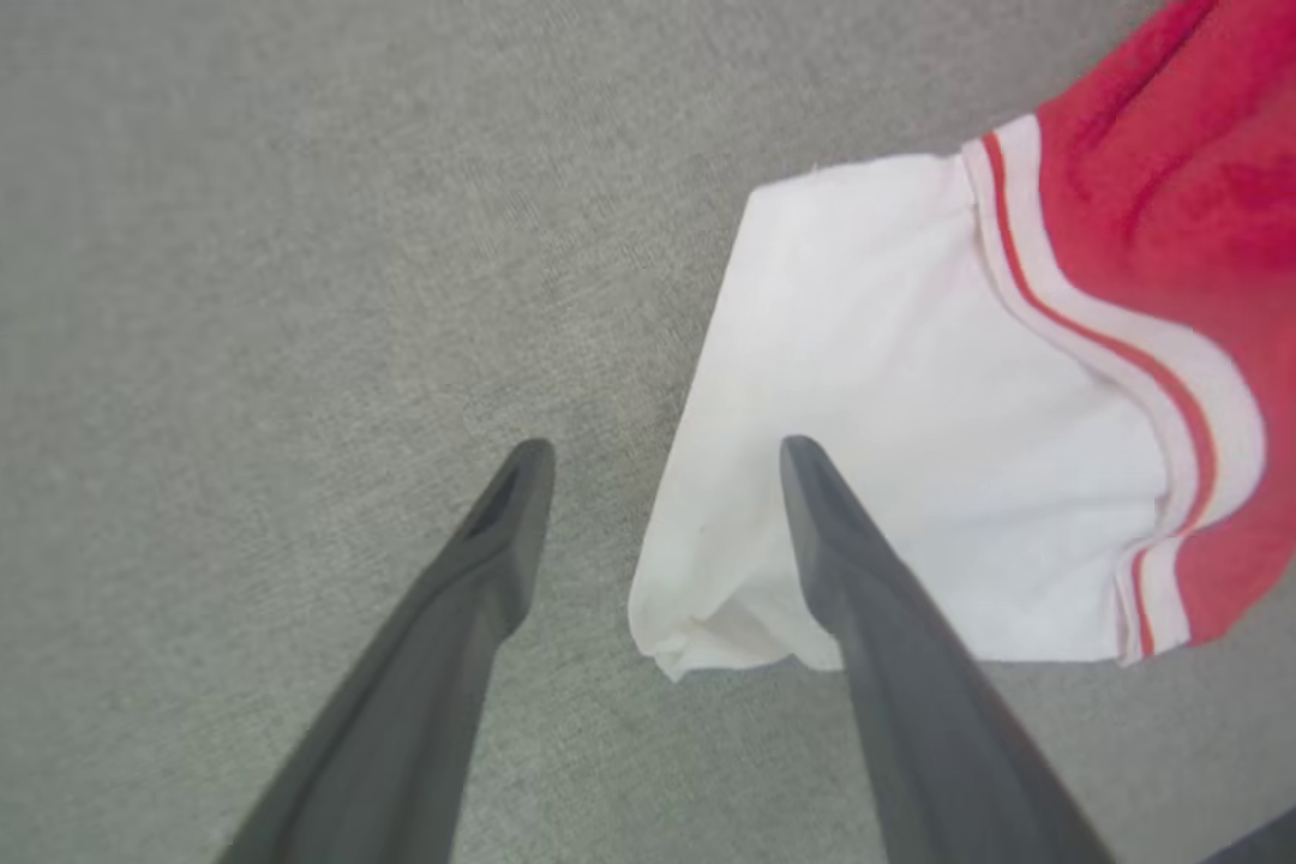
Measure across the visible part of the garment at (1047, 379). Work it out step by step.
Actual span ≈ 13.5 cm
Opposite edges: (1038, 109), (1057, 659)
Span in the image = √((1057 − 1038)² + (659 − 109)²) = 550 px
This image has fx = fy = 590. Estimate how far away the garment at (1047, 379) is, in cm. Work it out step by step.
Distance = focal length × actual span ÷ span in the image = 590 × 13.5 ÷ 550 = 14.5 cm
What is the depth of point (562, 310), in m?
0.156
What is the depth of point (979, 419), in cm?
13.7
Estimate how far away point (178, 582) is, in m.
0.155
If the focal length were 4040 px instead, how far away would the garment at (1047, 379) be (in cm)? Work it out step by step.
Distance = focal length × actual span ÷ span in the image = 4040 × 13.5 ÷ 550 = 99.2 cm
